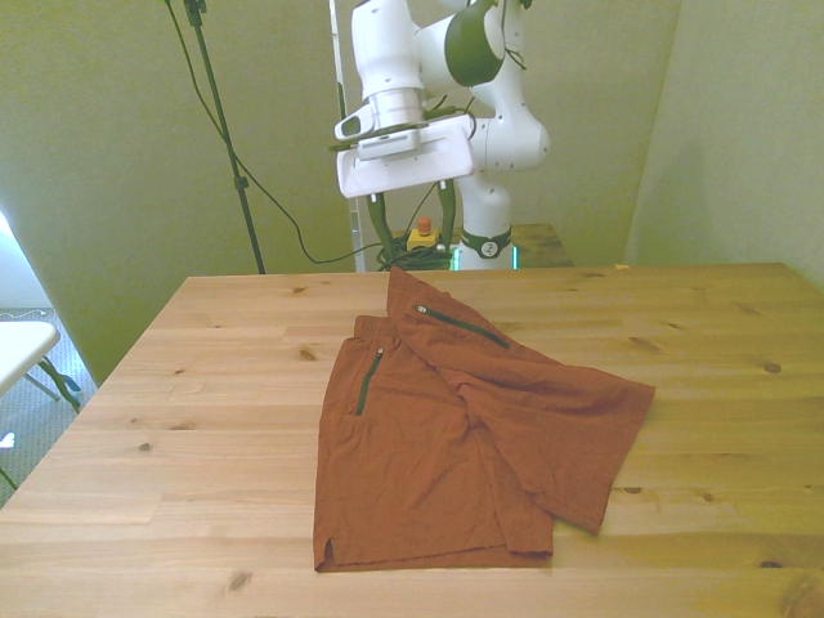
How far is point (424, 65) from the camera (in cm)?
71.8
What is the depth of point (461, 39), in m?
0.673
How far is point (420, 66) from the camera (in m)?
0.722
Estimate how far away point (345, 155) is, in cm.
73.5
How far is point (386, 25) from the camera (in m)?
0.656
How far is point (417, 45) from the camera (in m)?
0.716
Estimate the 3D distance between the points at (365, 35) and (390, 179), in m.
0.187
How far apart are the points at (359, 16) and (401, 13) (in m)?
0.054
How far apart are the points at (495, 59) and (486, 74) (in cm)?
2.1
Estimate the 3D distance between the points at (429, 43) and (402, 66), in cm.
6.8
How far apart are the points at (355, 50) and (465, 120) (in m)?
0.174
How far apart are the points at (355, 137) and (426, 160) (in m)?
0.108
